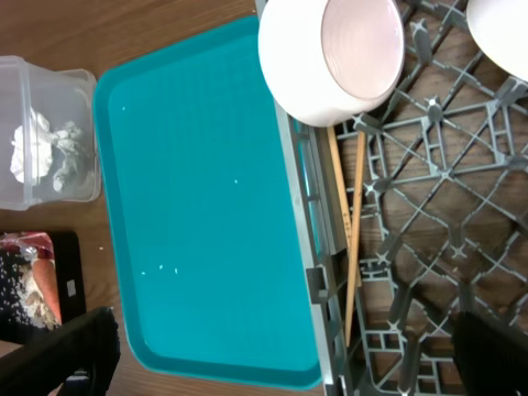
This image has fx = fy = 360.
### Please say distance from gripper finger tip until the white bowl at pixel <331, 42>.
19.8 centimeters

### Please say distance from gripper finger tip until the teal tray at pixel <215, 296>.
37.1 centimeters

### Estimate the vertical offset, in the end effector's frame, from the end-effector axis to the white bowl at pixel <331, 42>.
up: 6.6 centimeters

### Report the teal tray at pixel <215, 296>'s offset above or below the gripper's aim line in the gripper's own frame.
down: 22.6 centimeters

